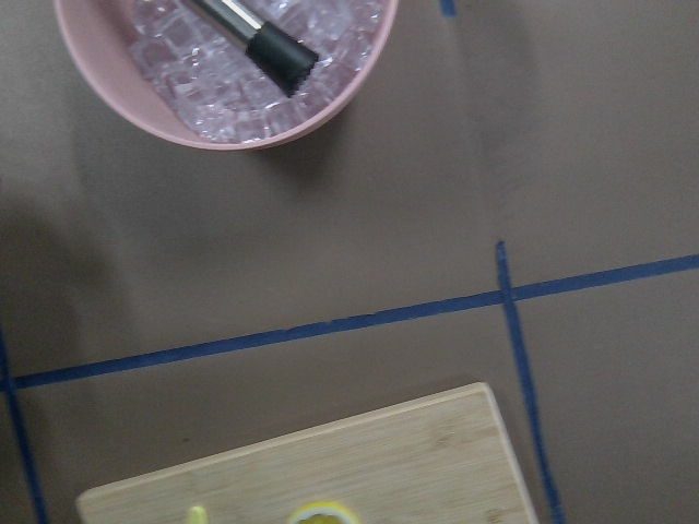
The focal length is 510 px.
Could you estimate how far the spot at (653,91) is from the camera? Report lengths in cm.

35.7 cm.

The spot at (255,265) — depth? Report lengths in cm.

38.7 cm.

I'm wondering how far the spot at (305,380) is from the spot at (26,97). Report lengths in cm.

31.5 cm.

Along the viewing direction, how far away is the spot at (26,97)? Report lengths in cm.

40.2 cm.

